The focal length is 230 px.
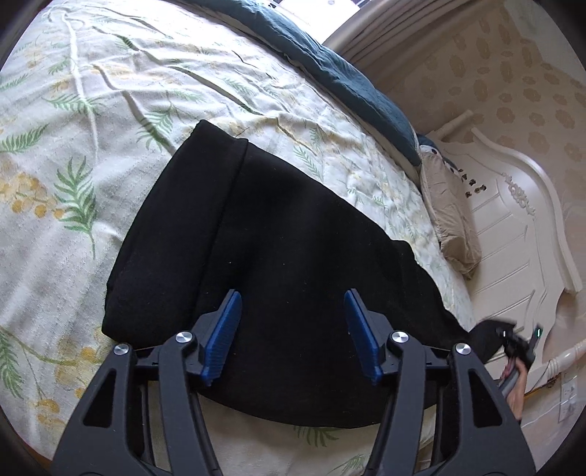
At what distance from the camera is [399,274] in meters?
0.256

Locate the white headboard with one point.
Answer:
[520, 227]

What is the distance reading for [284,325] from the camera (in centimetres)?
12.8

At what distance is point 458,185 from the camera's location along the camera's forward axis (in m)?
0.853

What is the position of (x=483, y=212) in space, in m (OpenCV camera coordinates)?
(0.930, -0.122, 0.809)

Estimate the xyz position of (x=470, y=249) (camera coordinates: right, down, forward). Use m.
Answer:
(0.682, 0.046, 0.670)

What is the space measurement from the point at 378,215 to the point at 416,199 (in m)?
0.462

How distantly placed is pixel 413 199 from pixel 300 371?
708 millimetres

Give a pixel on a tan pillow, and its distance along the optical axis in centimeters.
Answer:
(449, 215), 65.6 centimeters

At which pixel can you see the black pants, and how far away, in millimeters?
(275, 234), 151 millimeters

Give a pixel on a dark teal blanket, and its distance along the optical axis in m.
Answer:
[340,73], 0.613 m

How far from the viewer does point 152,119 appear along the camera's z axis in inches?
5.35

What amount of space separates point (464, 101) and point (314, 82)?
53.65 inches

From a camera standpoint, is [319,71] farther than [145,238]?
Yes

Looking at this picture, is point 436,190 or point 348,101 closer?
point 348,101

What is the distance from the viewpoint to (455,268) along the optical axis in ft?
2.211

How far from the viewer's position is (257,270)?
0.135 metres

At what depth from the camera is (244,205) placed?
144mm

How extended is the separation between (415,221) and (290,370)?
22.61 inches

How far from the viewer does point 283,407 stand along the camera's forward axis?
0.102 metres

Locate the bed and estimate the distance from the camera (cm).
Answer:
(121, 110), 11.5 cm

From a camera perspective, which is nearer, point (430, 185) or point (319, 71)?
point (319, 71)
